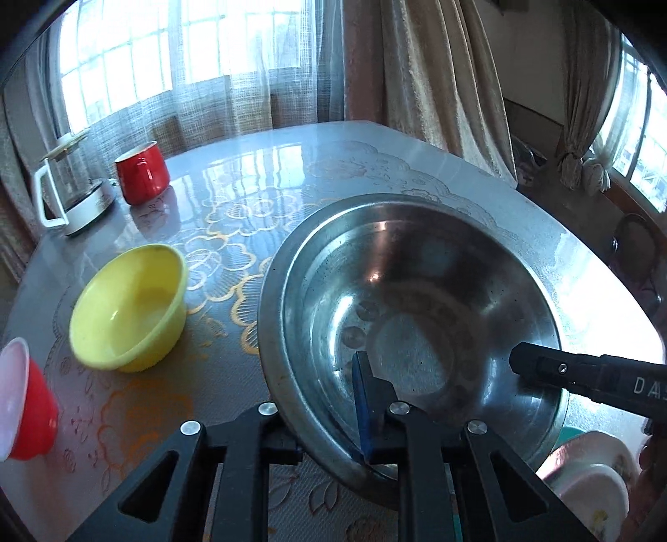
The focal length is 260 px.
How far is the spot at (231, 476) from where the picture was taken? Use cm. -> 4.7 centimeters, roughly.
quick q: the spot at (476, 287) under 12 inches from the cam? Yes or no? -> yes
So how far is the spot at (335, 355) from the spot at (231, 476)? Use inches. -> approx 3.9 inches
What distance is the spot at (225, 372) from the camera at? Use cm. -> Estimated at 15.1 centimeters.
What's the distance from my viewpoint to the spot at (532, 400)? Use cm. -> The depth is 10.6 centimeters.
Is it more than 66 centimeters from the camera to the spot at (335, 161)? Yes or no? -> no
